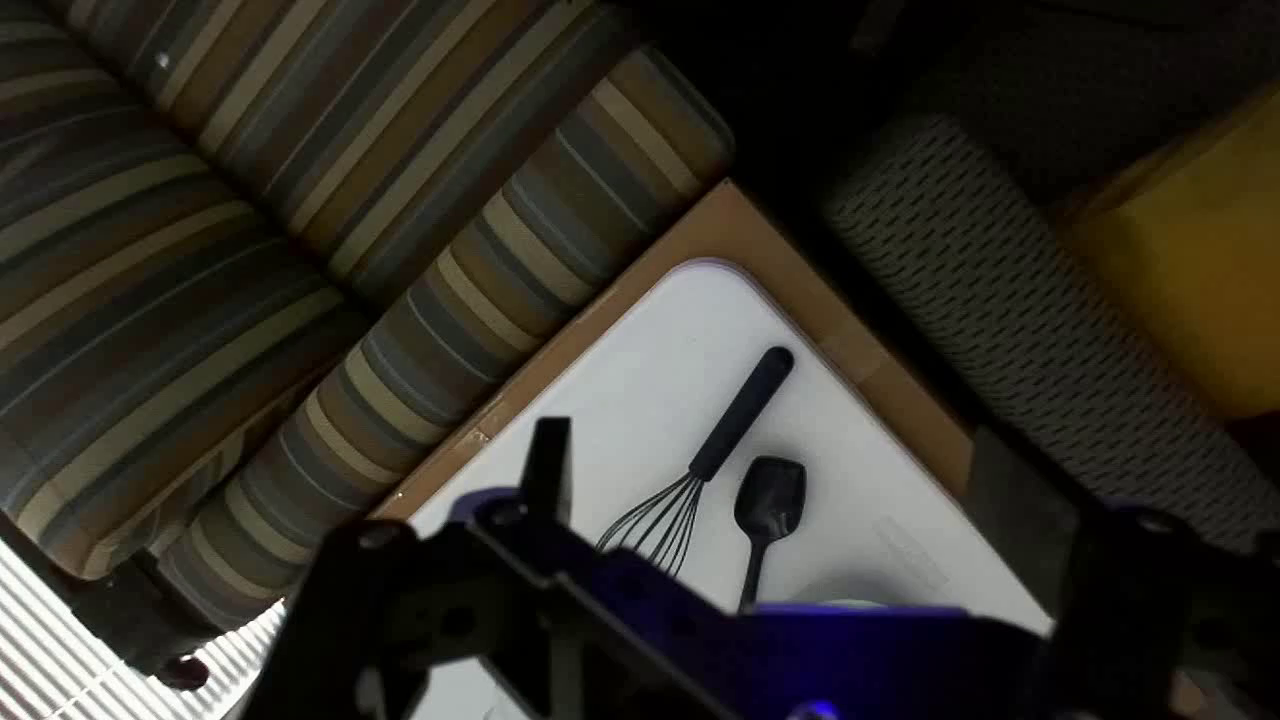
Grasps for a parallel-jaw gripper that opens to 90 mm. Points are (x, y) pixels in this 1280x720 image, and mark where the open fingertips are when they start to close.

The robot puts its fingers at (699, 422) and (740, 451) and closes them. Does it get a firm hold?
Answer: Yes

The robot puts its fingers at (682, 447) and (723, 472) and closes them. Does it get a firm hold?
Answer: No

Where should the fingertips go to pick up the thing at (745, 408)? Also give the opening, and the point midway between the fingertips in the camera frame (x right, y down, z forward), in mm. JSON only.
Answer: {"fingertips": [[718, 394], [762, 424]], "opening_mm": 43, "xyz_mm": [80, 37, 590]}

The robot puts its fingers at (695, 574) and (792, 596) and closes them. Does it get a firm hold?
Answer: No

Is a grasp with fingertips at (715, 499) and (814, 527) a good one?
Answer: Yes

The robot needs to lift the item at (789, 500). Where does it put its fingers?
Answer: [[727, 490], [808, 514]]

